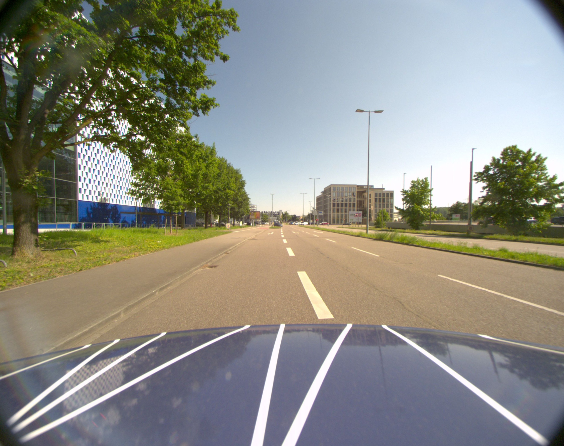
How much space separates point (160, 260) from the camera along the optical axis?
8367 mm

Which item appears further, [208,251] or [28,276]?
[208,251]

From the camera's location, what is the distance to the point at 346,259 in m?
8.57

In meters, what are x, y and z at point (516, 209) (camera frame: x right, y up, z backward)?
(26.09, 1.79, -22.15)

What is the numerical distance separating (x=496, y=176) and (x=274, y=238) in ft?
87.4

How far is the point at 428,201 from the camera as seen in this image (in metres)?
37.0

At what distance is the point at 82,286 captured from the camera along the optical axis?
16.4 feet

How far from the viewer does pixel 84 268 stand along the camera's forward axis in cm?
650

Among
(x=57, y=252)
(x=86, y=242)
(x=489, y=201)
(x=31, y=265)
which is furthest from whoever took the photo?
(x=489, y=201)

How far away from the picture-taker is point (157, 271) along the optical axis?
21.5 ft

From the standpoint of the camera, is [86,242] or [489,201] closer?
[86,242]

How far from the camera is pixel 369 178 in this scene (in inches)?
747

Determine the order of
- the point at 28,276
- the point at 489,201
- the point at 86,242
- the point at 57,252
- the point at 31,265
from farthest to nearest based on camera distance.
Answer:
the point at 489,201, the point at 86,242, the point at 57,252, the point at 31,265, the point at 28,276

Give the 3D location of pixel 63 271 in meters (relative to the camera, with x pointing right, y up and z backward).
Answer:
(-6.81, -1.42, -6.14)

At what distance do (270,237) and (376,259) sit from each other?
15357 mm

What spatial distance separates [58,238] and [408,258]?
1780 cm

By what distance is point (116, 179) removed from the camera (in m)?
31.7

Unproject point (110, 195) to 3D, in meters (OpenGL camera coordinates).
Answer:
(-26.69, 4.51, -30.64)

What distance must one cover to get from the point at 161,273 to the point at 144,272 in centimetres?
68

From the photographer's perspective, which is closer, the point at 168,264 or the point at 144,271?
the point at 144,271

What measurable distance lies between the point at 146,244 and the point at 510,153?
124 feet

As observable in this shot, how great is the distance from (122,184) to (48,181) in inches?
1289

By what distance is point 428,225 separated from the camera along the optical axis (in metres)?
42.6
